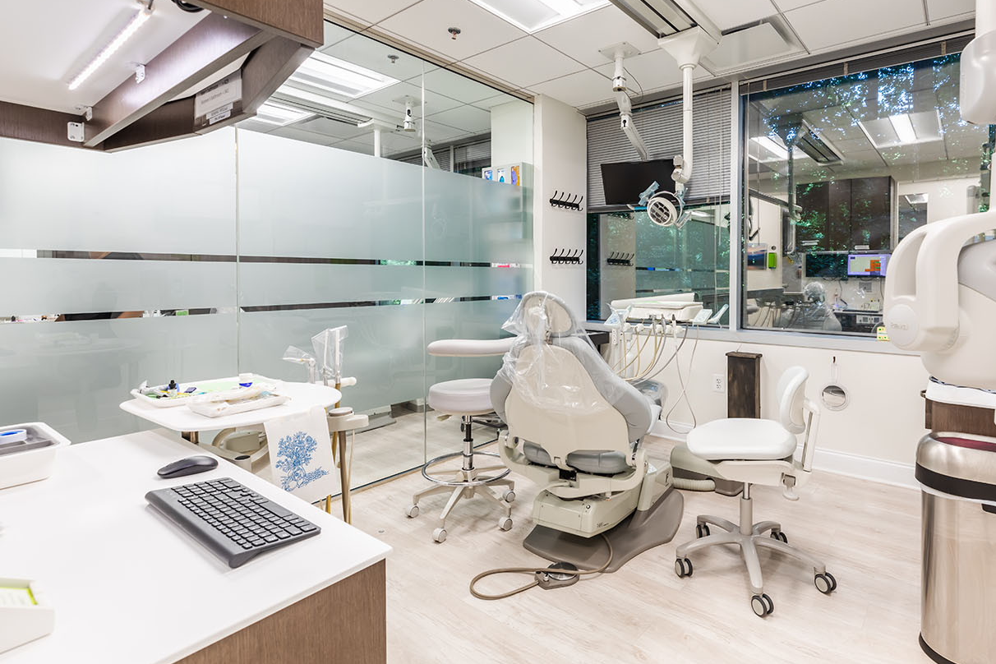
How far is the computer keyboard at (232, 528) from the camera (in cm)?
100.2
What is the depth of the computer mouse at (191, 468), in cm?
128.7
